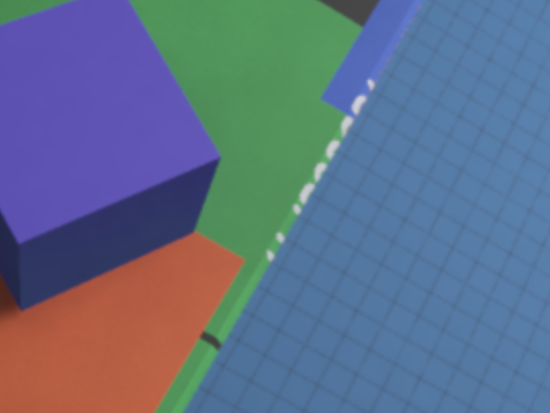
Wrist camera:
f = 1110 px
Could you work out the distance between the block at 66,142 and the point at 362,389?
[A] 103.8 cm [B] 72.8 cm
A
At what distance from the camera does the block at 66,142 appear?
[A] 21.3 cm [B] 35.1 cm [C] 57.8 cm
A
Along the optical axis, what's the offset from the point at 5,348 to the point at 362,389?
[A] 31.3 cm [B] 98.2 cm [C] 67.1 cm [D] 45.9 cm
B
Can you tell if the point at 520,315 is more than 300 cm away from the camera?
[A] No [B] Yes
A
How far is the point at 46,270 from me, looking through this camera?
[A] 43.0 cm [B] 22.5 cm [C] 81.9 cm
B
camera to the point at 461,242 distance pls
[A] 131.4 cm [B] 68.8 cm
A
